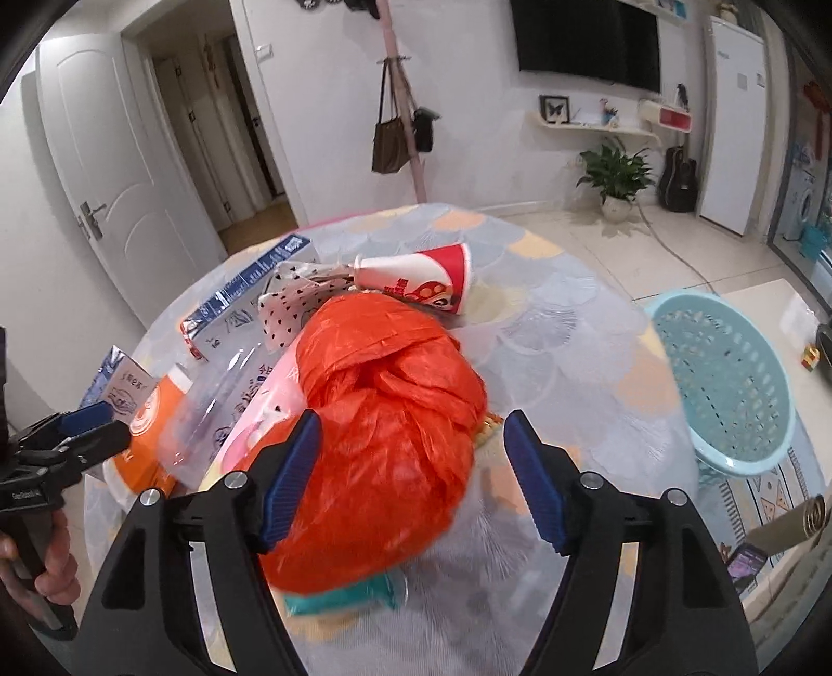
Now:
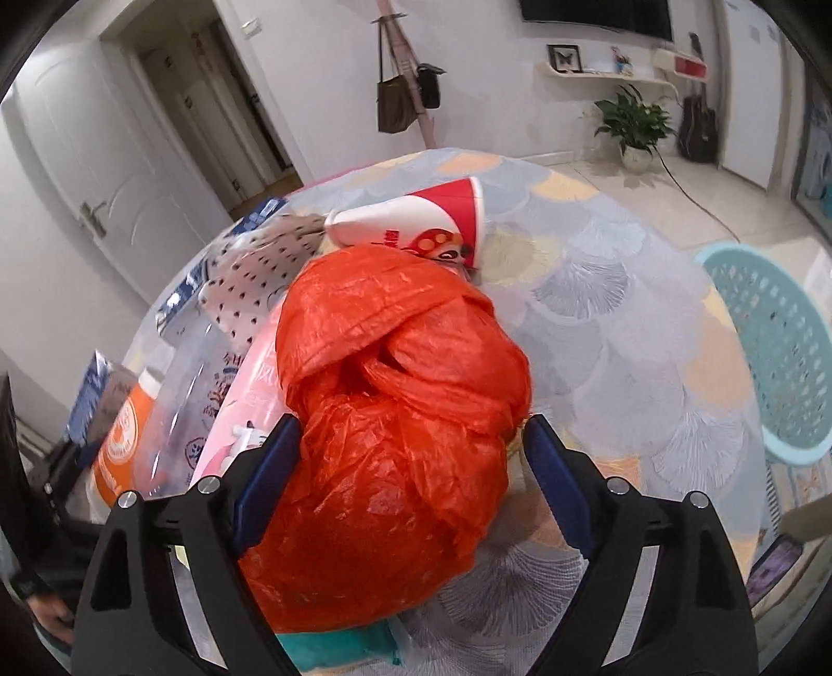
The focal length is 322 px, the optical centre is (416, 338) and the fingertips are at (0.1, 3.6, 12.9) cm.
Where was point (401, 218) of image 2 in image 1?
[410, 271]
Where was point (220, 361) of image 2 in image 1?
[256, 370]
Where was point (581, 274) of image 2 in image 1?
[540, 317]
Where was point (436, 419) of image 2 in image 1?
[431, 412]
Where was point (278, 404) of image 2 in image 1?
[299, 401]
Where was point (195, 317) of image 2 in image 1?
[224, 330]
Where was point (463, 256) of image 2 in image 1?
[451, 304]
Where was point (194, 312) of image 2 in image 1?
[222, 326]
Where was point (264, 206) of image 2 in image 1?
[287, 242]
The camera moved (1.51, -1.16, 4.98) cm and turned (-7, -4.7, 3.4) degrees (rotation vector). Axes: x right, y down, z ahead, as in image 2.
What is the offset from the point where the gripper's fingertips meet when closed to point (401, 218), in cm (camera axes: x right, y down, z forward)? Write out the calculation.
Match in image 1: (410, 271)
Lens distortion: small
Without the rotation = (410, 271) rotated by (7, 4.7, -3.4) degrees = (431, 228)
Disparity in x = 431 - 401 = 30 px
Pixels from centre = 431 - 416 = 15 px
Depth = (focal length * move right - pixels from centre * move ahead) / disparity = (322 * 1.51 - 15 * 4.98) / 30 = (486.22 - 74.7) / 30 = 411.52 / 30 = 13.7 cm
Right of the camera ~ -0.6 cm
Down from the camera ~ -5.4 cm
From the fingertips = (right, down, depth) - fingertips = (-0.6, -5.4, 13.7) - (0.1, 3.6, 12.9) = (-0.7, -9.0, 0.8) cm
Would closing now pinch that exact spot? no
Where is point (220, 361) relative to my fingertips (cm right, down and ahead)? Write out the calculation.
Match in image 1: (256, 370)
Lens distortion: too large to triangulate
Depth ~ 14.7 cm
Right of the camera ~ -10.3 cm
Down from the camera ~ 1.2 cm
From the fingertips = (right, down, depth) - fingertips = (-10.3, 1.2, 14.7) - (0.1, 3.6, 12.9) = (-10.4, -2.4, 1.8) cm
Would closing now pinch that exact spot? no
